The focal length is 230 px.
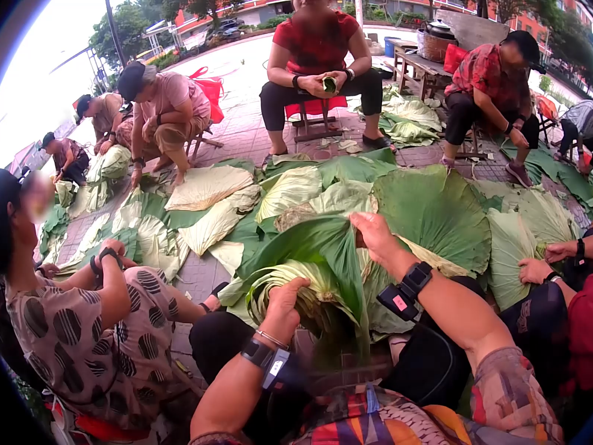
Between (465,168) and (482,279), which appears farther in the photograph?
(465,168)

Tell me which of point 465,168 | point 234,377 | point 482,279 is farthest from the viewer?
point 465,168

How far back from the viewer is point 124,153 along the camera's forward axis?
4.269 feet

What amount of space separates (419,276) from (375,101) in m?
1.04

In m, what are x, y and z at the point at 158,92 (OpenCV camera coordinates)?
(-0.760, -0.681, 0.900)

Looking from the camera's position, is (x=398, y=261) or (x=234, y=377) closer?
(x=234, y=377)

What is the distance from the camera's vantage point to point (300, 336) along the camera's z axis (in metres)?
0.72

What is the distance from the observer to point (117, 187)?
4.800ft

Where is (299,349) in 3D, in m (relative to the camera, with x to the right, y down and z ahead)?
(0.000, 0.421, 0.674)

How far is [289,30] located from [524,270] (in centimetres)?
129.5

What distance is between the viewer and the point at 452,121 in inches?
29.97

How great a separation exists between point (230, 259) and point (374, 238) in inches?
27.64

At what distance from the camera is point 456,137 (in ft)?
2.61

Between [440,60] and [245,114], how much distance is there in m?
1.71

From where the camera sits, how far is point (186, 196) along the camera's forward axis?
114.5cm

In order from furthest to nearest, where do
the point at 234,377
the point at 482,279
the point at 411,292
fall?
1. the point at 482,279
2. the point at 411,292
3. the point at 234,377

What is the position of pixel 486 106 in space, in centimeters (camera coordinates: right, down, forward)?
(85.6, -54.3, 66.9)

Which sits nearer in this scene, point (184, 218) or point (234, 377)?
point (234, 377)

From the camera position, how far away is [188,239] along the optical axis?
39.92 inches

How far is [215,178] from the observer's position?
3.979 ft

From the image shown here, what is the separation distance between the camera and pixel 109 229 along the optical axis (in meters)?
1.16

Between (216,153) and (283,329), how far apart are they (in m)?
1.43

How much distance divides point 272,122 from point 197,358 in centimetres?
105.2
